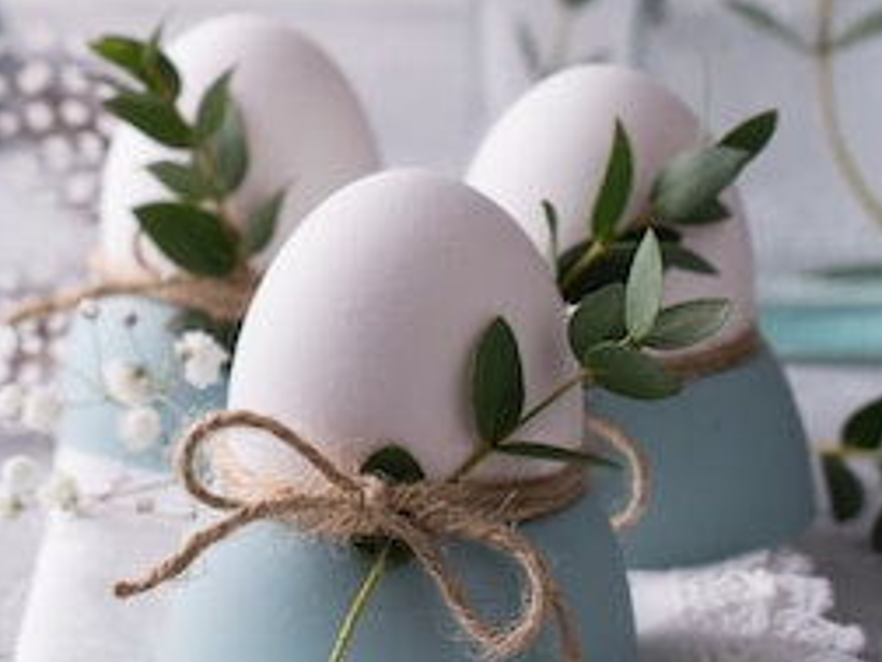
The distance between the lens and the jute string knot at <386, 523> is 70 cm.
